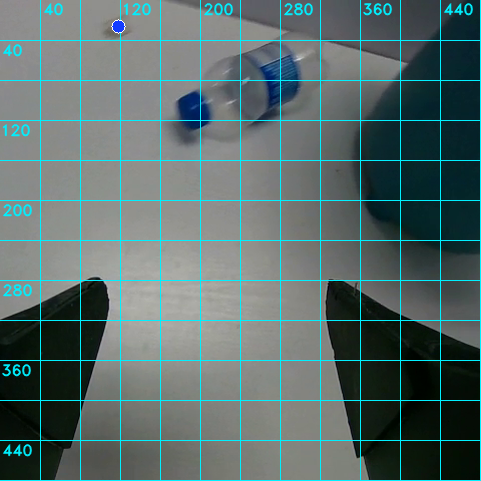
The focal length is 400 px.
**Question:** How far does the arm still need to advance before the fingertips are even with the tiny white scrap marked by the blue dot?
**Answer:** Still 32.7 centimetres.

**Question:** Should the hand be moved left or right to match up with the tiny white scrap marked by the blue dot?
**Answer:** The tiny white scrap marked by the blue dot? left.

